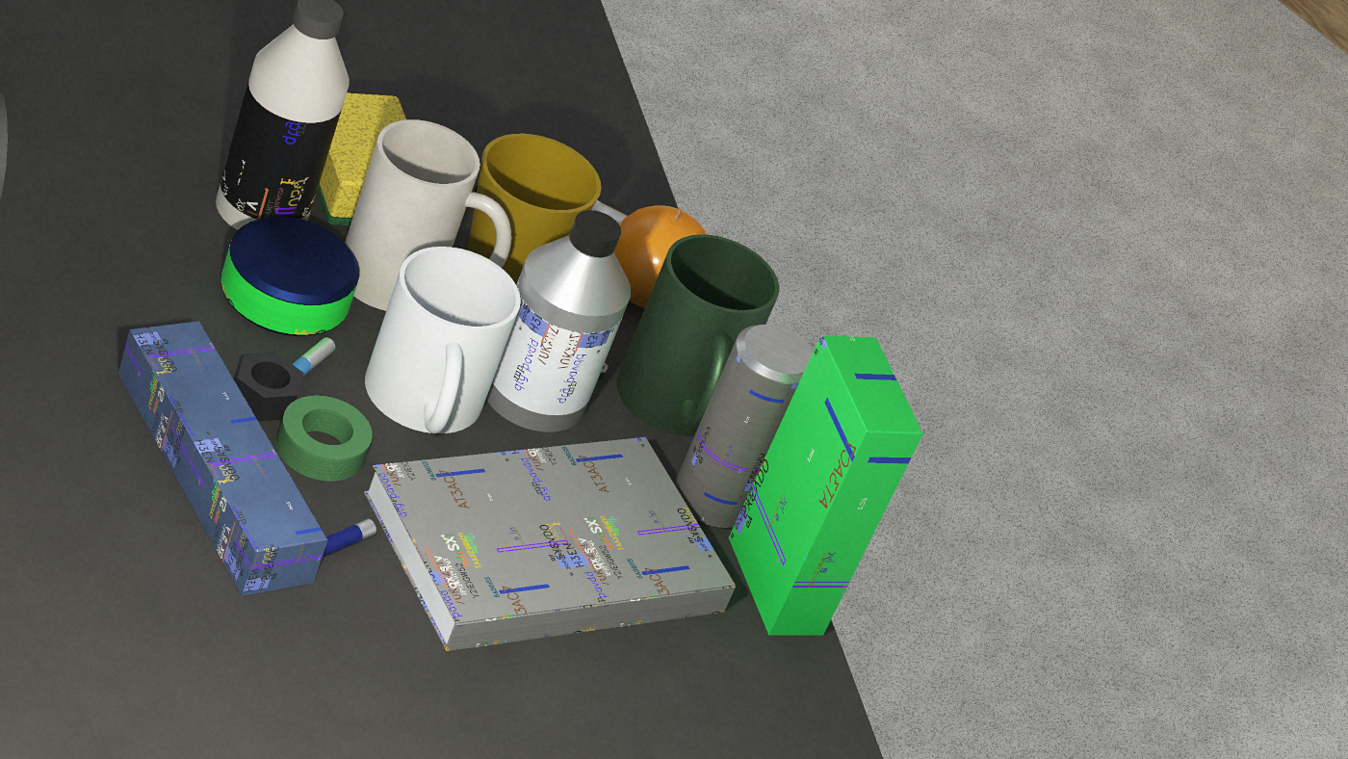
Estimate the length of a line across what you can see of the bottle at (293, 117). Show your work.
True size ≈ 6.1 cm
Edge pixels: (243, 103), (335, 129)
Apparent size = √((335 − 243)² + (129 − 103)²) = 96 px
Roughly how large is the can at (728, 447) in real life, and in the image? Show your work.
True size ≈ 13.8 cm
Edge pixels: (696, 518), (782, 328)
Apparent size = √((782 − 696)² + (518 − 328)²) = 209 px
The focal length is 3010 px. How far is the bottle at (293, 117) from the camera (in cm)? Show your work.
Depth = focal length × true size / apparent size = 3010 × 6.1 / 96 = 191.3 cm
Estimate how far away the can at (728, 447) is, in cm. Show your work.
Depth = focal length × true size / apparent size = 3010 × 13.8 / 209 = 198.7 cm
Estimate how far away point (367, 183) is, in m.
1.939
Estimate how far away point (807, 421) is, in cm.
181.8
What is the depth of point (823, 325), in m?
3.268
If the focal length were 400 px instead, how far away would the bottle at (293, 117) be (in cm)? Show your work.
Depth = focal length × true size / apparent size = 400 × 6.1 / 96 = 25.4 cm
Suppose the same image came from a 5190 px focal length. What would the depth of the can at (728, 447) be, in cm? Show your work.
Depth = focal length × true size / apparent size = 5190 × 13.8 / 209 = 342.7 cm
